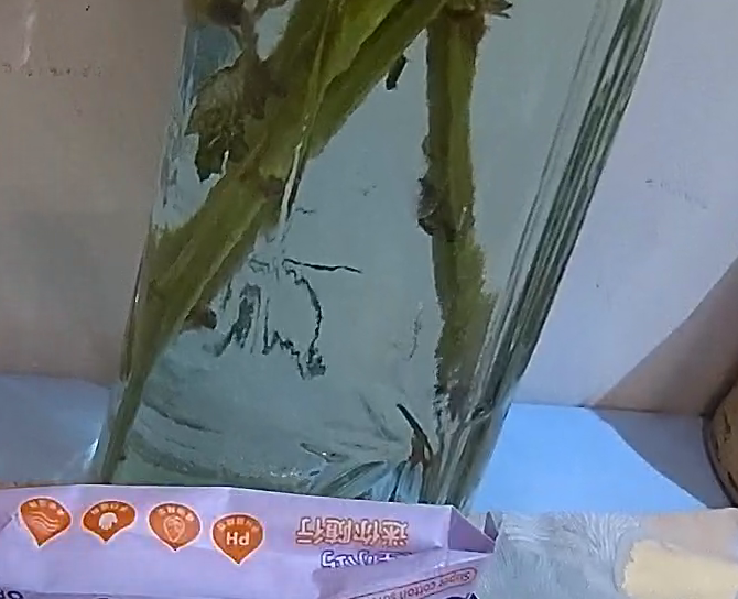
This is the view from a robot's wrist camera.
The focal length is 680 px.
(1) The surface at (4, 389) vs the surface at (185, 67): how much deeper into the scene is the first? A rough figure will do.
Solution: 9 centimetres
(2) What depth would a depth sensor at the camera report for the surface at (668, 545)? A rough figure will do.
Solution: 21 centimetres
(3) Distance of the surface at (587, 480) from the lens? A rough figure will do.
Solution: 23 centimetres
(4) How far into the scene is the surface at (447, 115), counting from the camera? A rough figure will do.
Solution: 12 centimetres
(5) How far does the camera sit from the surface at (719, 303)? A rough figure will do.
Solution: 26 centimetres
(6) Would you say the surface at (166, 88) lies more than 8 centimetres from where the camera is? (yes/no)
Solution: yes
